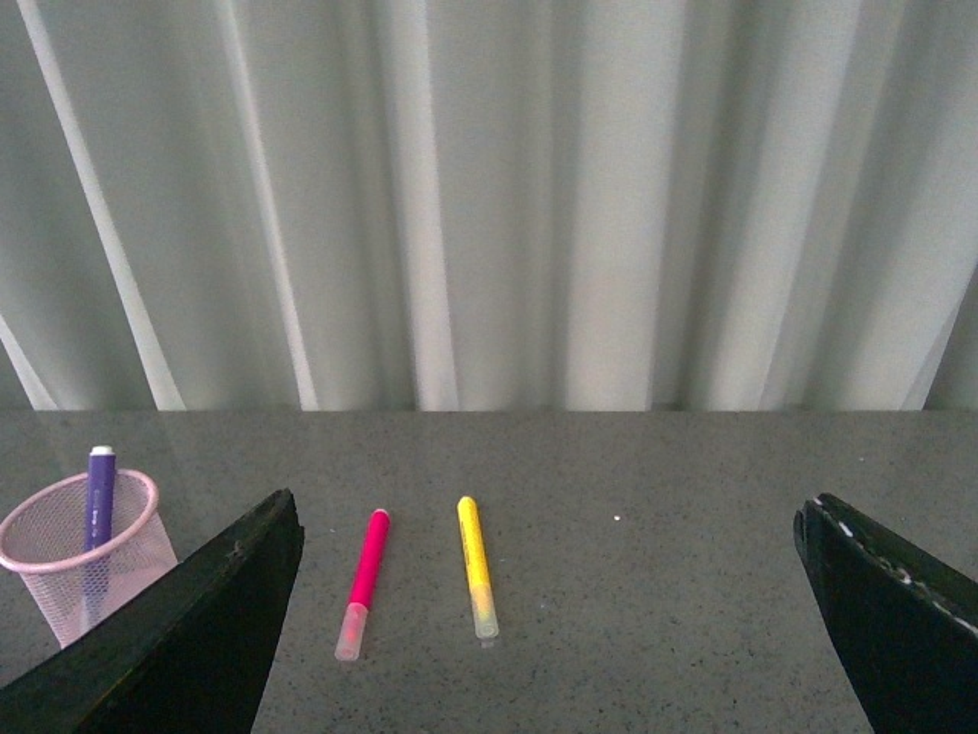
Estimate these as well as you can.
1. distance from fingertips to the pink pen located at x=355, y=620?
36 cm
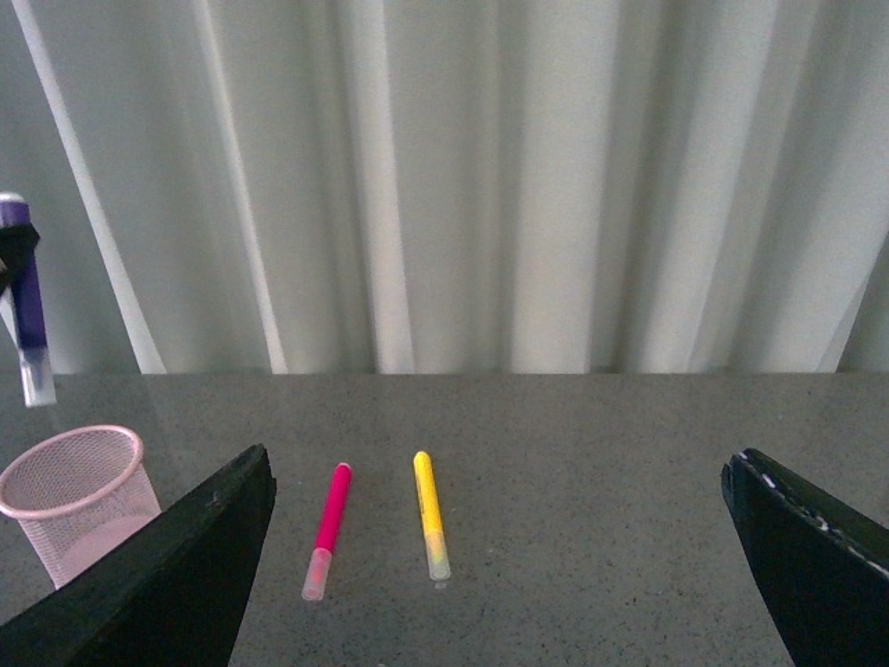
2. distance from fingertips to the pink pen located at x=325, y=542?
37 cm
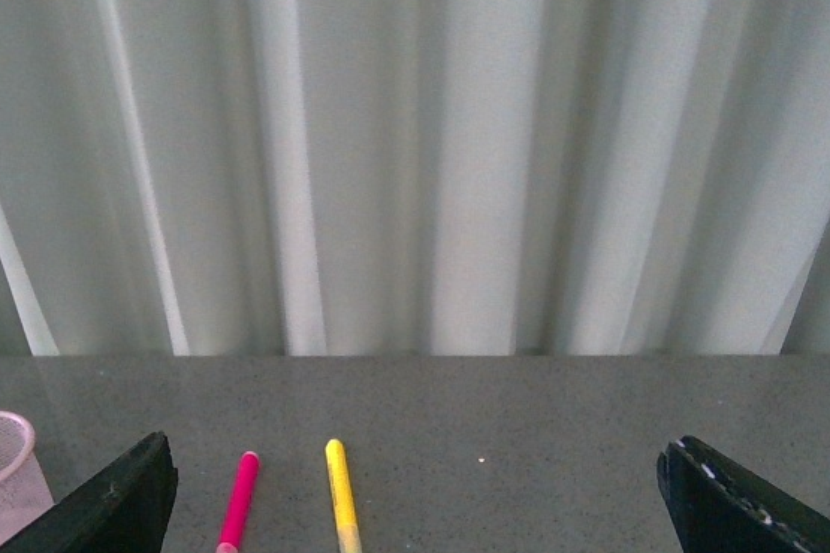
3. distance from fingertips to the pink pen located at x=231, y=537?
37 cm
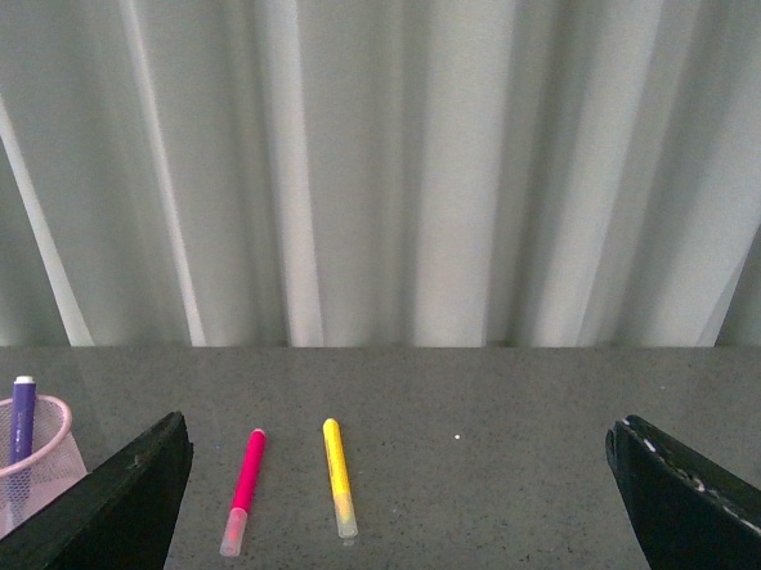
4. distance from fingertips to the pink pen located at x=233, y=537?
35 cm
